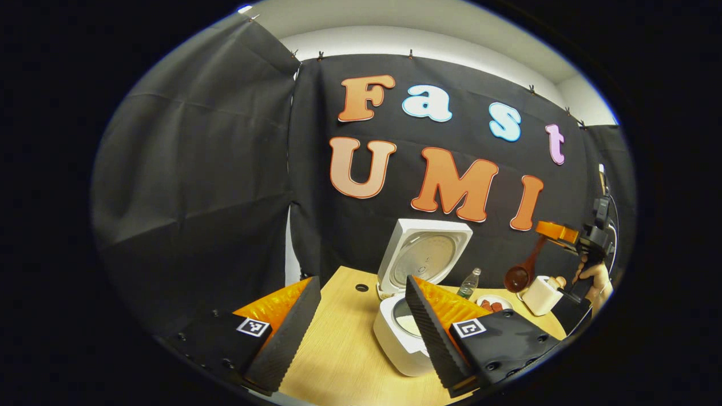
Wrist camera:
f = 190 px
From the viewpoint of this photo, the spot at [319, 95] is 82 cm away.
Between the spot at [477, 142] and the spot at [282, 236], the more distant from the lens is the spot at [282, 236].
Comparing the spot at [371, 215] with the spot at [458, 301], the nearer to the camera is the spot at [458, 301].
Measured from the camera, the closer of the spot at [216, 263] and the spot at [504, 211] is the spot at [216, 263].
